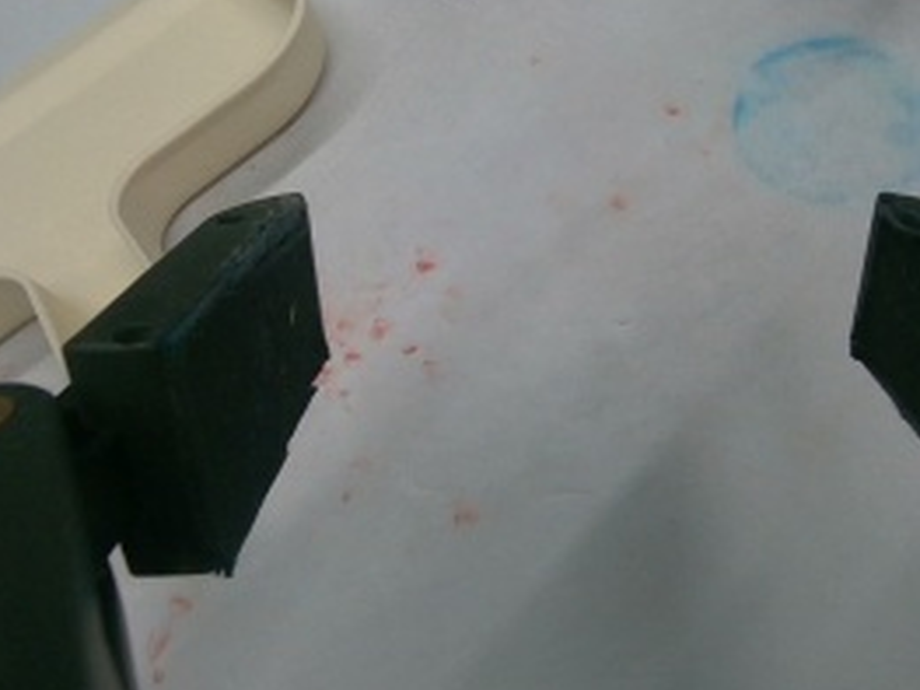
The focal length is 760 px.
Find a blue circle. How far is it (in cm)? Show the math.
Position in the image: (837, 120)
Edge pixels: (744, 147), (916, 89)
Apparent size = sqrt((916 - 744)**2 + (147 - 89)**2) = 182 px
Physical size ~ 4.1 cm
Distance from the camera = focal length * physical size / apparent size = 760 * 4.1 / 182 = 17.1 cm
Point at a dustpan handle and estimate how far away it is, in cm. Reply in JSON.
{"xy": [1, 201], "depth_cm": 21.6}
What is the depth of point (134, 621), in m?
0.14
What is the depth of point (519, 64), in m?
0.20
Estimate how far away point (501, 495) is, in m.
0.14
